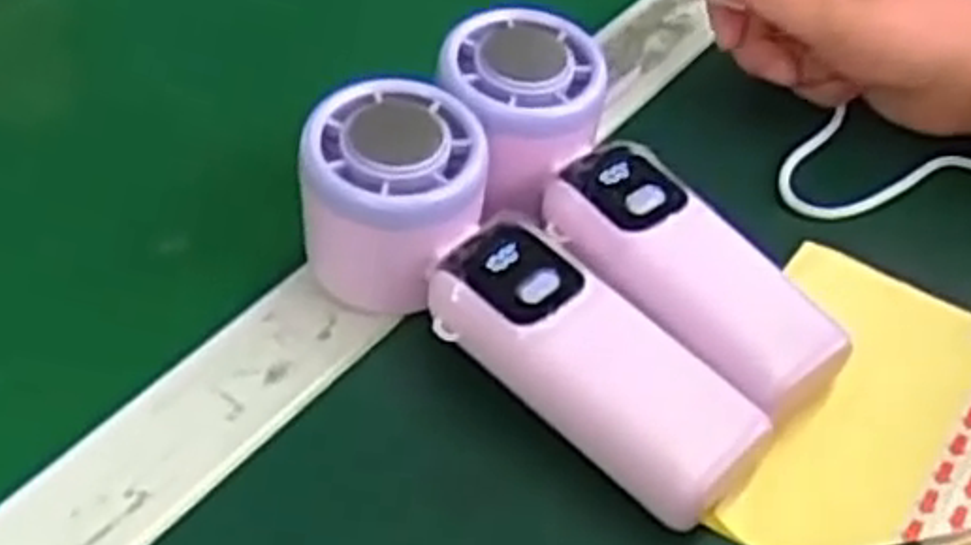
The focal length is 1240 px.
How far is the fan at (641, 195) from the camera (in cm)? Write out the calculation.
Edges: (453, 28), (792, 416)
True size ≈ 16.6 cm
Apparent size = √((792 − 453)² + (416 − 28)²) = 515 px
Distance from the camera = focal length × true size / apparent size = 1240 × 16.6 / 515 = 40.0 cm
